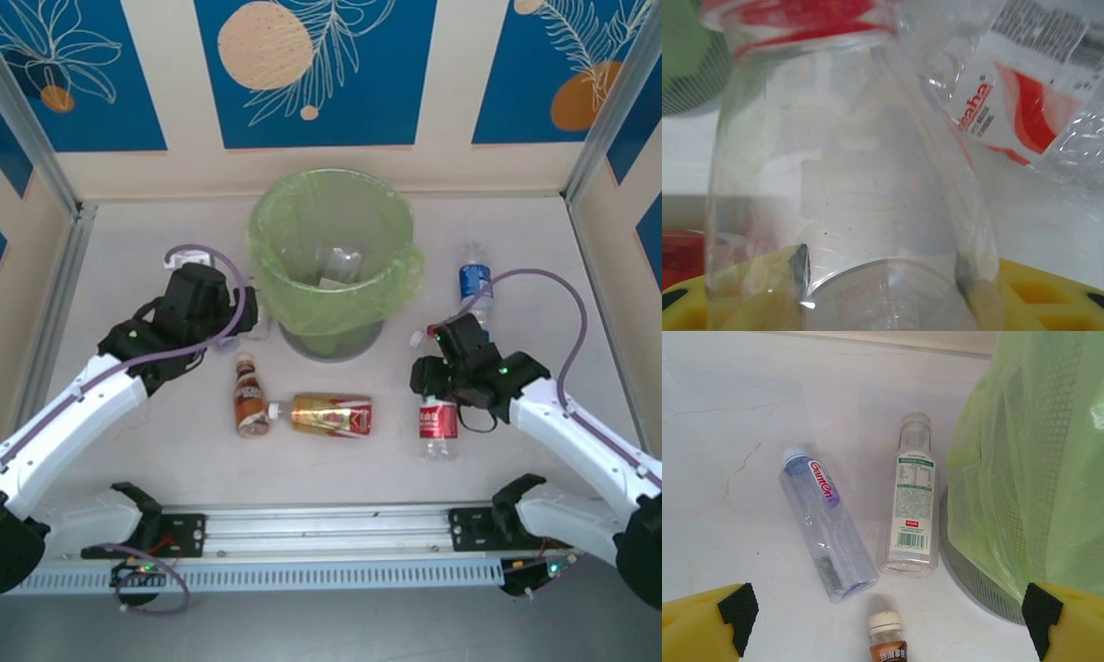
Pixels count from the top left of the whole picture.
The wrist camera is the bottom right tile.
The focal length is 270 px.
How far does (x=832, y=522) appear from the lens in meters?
0.275

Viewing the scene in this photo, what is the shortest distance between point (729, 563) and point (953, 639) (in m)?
0.255

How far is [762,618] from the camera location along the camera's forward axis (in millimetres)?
275

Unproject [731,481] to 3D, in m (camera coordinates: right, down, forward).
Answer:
(-0.189, -0.018, 0.334)

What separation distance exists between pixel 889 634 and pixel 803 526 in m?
0.138

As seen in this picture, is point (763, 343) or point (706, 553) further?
point (763, 343)

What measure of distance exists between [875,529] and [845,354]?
0.306 m

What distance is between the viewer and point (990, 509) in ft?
0.569

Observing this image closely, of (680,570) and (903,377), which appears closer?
(680,570)

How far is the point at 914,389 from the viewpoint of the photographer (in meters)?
0.432

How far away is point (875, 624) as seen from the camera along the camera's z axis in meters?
0.260

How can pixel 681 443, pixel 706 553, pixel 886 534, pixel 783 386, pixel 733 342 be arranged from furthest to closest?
pixel 733 342 → pixel 783 386 → pixel 681 443 → pixel 706 553 → pixel 886 534

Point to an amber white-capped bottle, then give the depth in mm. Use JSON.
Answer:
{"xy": [886, 634], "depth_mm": 253}

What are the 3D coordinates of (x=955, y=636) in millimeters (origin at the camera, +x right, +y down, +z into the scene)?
(76, 150, 287)

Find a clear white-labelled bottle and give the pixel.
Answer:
(912, 503)

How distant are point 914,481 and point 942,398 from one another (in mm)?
209

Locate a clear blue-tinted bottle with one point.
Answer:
(824,521)

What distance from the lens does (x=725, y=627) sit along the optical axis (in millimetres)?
79

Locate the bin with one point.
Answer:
[1035, 469]

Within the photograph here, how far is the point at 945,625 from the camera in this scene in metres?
0.290

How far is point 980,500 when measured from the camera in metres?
0.184
